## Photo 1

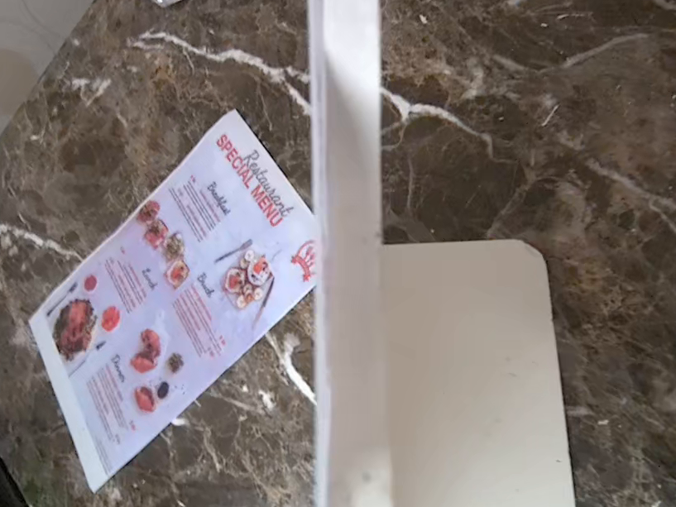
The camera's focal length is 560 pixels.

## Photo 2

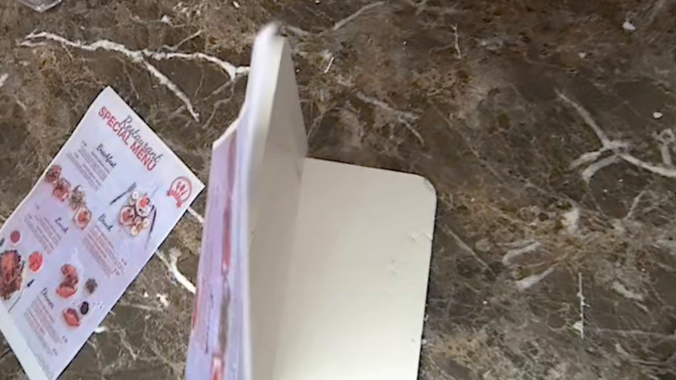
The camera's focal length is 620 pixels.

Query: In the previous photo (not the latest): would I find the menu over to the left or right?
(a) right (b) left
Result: b
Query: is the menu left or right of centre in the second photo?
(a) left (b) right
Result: a
